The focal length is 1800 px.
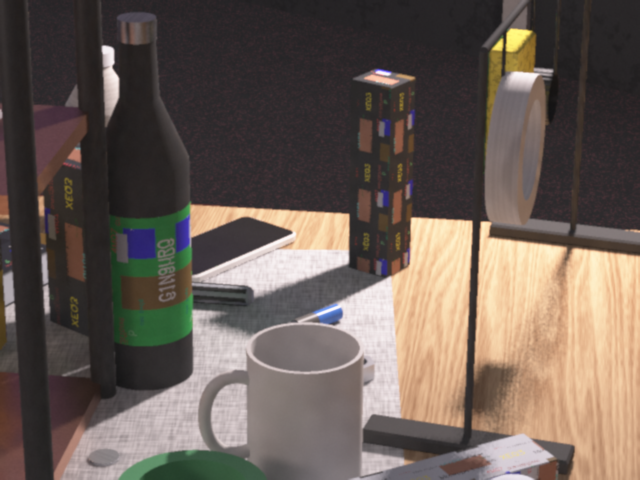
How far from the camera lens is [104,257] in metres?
1.404

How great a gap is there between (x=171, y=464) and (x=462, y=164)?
318.9 centimetres

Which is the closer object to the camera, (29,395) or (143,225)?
(29,395)

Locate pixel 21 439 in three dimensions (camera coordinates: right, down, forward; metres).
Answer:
(-0.224, 0.150, 1.357)

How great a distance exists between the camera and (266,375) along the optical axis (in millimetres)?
1271

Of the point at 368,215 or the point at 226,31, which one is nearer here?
the point at 368,215

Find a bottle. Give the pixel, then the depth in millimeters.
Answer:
[148, 222], 1408 millimeters

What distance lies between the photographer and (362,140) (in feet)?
5.391

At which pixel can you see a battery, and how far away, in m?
(322, 316), 1.570 m

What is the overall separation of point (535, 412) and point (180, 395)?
285 mm

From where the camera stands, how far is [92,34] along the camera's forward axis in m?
1.334

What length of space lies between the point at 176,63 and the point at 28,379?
3984mm

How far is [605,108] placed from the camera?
4810 mm

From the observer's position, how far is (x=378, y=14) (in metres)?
5.447

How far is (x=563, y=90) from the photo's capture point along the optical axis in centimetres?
495.4

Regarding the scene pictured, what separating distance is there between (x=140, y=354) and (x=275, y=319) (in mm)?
177

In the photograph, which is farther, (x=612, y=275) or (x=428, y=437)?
(x=612, y=275)

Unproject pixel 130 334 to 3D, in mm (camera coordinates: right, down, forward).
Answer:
(-152, 76, 1445)

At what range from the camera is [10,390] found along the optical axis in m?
1.431
